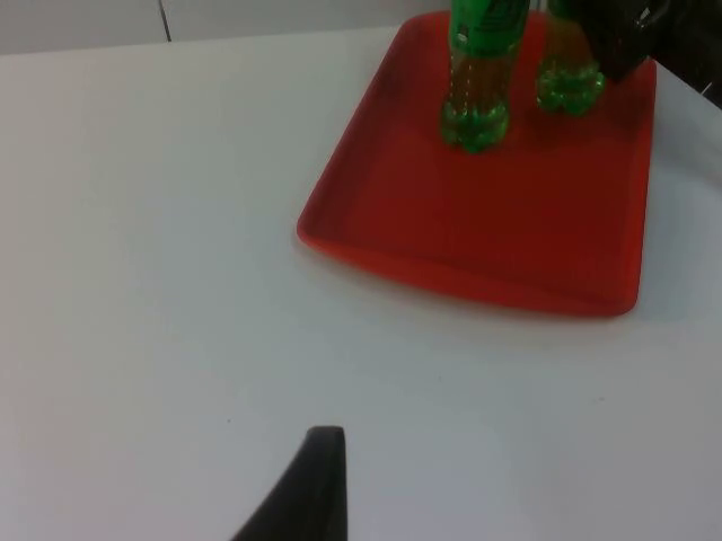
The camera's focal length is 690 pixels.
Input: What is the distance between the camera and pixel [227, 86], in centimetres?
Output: 67.6
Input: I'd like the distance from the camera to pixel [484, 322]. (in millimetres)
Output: 493
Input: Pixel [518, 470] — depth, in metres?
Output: 0.422
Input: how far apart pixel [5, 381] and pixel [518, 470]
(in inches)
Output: 13.2
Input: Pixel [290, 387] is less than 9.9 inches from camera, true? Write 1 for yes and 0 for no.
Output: 0
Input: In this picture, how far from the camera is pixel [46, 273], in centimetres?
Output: 52.0
